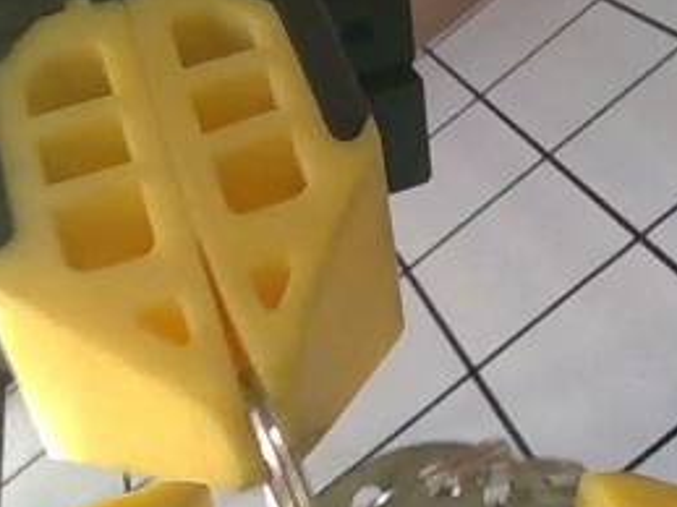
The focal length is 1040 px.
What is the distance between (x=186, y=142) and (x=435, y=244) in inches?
17.93

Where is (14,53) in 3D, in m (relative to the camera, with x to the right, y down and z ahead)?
(-0.042, -0.026, 0.135)

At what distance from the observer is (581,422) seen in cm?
43.2

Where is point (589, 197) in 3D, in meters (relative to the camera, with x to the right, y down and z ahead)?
(0.128, -0.029, 0.521)

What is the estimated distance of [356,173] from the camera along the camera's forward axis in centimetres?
12.5

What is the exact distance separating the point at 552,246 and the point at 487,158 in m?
0.102

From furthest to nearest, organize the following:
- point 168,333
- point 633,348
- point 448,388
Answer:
point 448,388 → point 633,348 → point 168,333

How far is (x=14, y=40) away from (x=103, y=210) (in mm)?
30

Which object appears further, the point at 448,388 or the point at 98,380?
the point at 448,388

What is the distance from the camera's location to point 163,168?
0.125 m

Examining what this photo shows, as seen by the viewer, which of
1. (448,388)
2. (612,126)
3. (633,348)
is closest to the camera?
(633,348)

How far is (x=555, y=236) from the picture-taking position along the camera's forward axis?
0.519 metres

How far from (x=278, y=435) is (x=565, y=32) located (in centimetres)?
56.9

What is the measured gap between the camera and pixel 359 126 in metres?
0.128

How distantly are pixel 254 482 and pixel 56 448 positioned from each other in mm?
30

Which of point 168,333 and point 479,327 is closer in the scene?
point 168,333

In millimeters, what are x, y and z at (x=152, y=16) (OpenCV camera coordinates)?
(-25, -32, 137)

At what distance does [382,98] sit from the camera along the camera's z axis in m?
0.186

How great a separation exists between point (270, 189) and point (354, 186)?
11mm

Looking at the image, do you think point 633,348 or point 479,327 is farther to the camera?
point 479,327

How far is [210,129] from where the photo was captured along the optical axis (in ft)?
0.436

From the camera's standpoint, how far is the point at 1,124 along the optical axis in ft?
0.422

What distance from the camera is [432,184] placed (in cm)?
61.8
